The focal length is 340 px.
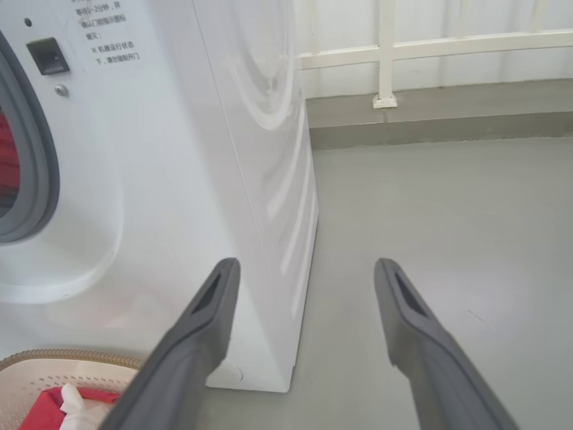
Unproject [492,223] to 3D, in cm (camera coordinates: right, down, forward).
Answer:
(46.0, 1.9, 74.0)

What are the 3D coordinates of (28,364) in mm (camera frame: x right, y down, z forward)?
(-363, 209, 459)

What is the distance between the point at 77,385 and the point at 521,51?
150.0 cm

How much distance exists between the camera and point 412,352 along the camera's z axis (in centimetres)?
7.7

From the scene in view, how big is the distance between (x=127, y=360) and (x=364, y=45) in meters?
1.141

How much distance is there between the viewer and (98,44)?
217 mm

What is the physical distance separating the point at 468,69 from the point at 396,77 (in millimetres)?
243

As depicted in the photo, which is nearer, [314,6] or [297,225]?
[297,225]

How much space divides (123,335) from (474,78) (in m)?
1.337

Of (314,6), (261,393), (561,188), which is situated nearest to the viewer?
(261,393)

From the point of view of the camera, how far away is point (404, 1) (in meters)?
1.069

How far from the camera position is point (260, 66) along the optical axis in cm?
38.9

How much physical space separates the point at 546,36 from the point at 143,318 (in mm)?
1290

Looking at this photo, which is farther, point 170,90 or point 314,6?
point 314,6

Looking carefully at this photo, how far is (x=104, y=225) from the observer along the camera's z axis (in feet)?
1.103

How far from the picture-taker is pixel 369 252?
2.384ft

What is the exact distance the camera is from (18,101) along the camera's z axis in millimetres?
270

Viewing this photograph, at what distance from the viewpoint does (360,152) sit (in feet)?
3.600

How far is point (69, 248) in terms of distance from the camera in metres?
0.374

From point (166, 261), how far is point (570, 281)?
0.693 metres

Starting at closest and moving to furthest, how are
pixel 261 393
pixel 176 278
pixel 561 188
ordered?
pixel 176 278, pixel 261 393, pixel 561 188

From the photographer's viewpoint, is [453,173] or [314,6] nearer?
[453,173]

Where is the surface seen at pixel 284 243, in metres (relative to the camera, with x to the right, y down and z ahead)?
(-0.004, 0.040, 0.481)
